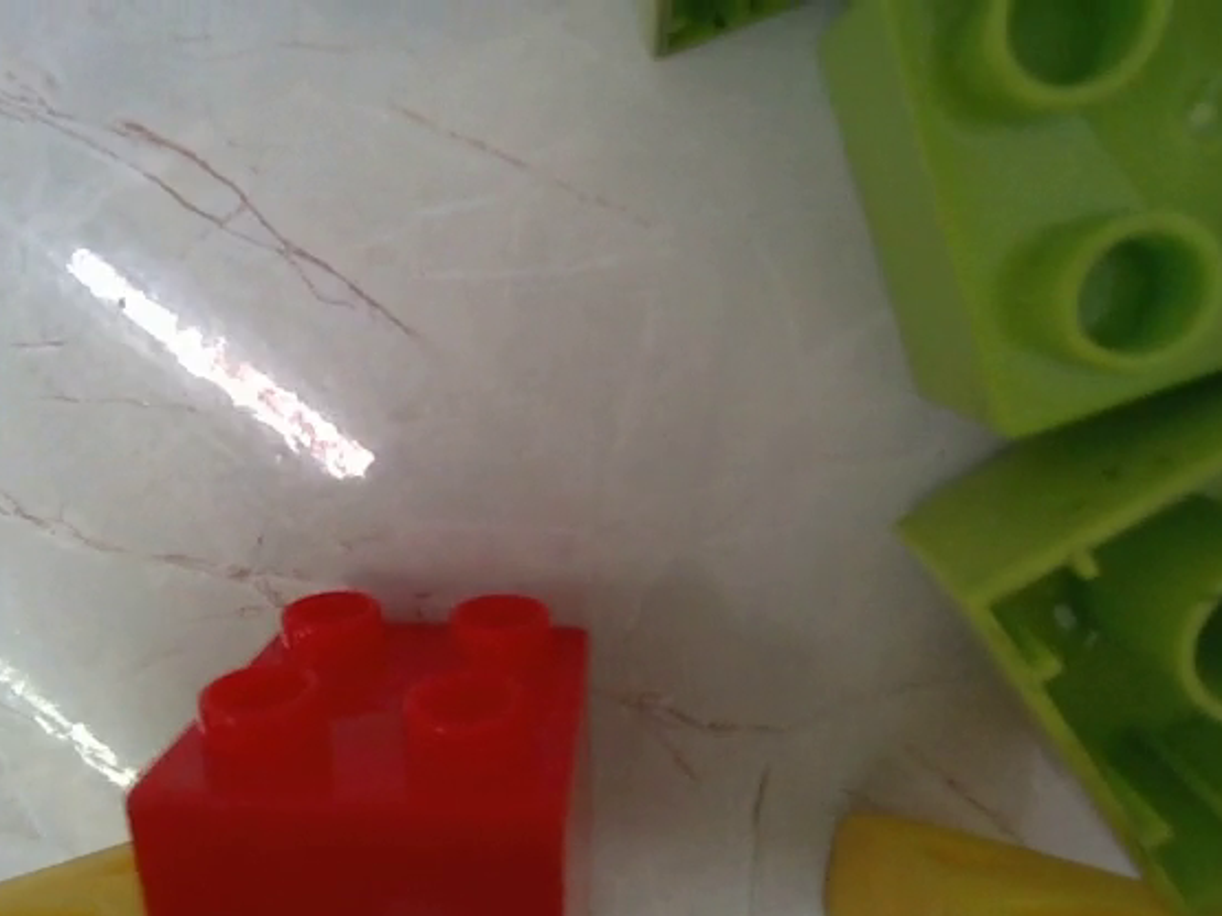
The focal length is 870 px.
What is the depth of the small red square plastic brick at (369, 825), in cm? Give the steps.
True span ≈ 3.1 cm
Edges: (131, 825), (566, 825)
Span in pixels = 566 − 131 = 435 px
Distance from the camera = focal length × true span / span in pixels = 870 × 3.1 / 435 = 6.2 cm
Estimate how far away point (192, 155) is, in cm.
7.7
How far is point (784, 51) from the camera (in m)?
0.07
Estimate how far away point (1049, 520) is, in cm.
5.9
